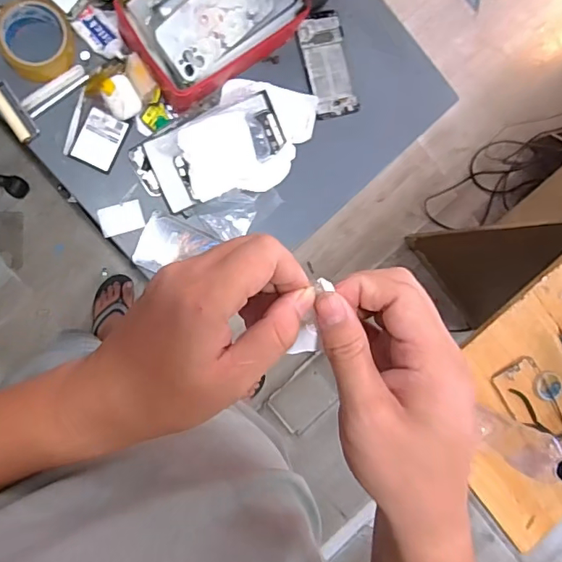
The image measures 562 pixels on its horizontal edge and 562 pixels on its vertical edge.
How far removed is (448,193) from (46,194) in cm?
118.8

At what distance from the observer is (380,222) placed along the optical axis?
1.550 metres

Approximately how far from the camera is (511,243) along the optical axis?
1.260 m

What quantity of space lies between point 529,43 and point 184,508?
194.3 cm

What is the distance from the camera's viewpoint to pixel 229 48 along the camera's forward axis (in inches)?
25.13

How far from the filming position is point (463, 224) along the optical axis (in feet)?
5.377

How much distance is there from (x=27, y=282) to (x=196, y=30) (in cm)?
95.4

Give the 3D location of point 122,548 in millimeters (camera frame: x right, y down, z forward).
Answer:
(-76, 127, 231)

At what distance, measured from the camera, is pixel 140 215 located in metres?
0.686

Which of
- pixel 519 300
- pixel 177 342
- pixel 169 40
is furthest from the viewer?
pixel 519 300

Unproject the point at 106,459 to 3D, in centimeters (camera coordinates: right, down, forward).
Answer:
(-10.9, 11.1, 30.0)

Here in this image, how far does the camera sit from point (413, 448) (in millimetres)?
261

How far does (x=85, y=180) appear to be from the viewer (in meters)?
0.662

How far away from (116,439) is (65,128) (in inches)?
21.02

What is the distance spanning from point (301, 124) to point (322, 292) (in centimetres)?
51.1

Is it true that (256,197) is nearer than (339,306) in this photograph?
No

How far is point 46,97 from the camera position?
629mm

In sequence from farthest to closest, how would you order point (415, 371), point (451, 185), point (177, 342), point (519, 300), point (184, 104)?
point (451, 185)
point (519, 300)
point (184, 104)
point (415, 371)
point (177, 342)

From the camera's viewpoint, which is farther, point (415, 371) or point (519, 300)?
point (519, 300)

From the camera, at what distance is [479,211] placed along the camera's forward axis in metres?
1.647

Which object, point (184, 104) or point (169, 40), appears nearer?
point (169, 40)

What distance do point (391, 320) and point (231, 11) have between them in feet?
1.684

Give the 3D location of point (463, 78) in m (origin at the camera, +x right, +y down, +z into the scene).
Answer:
(0.542, -0.621, 1.601)
